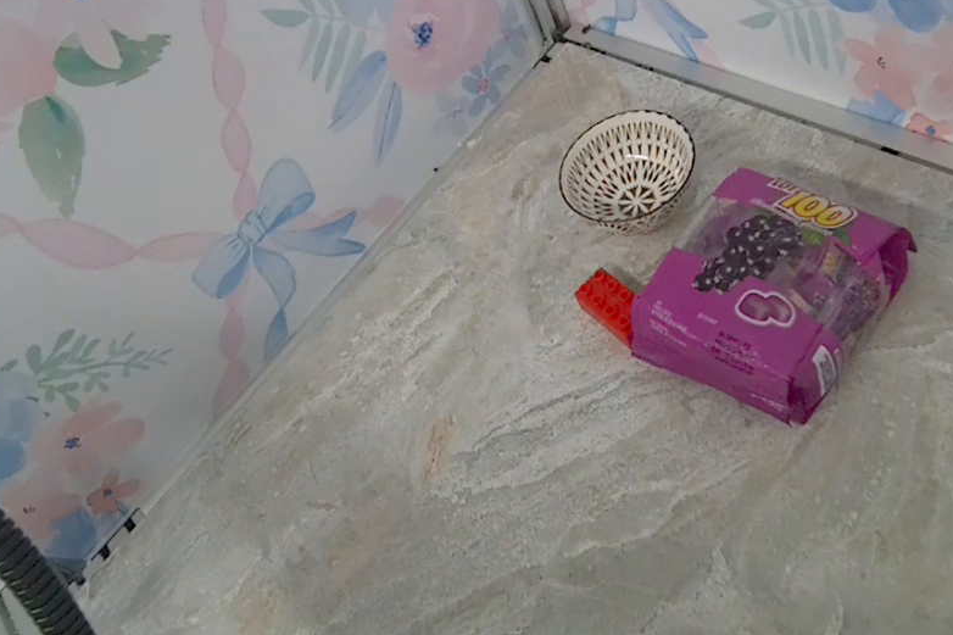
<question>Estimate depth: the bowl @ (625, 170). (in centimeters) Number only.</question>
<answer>73.4</answer>
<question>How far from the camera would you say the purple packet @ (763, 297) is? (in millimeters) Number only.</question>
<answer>552</answer>
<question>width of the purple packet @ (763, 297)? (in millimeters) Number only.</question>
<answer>140</answer>
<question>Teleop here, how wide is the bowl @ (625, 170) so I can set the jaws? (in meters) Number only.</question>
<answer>0.104</answer>
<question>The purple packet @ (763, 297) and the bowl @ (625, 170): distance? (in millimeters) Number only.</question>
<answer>223</answer>
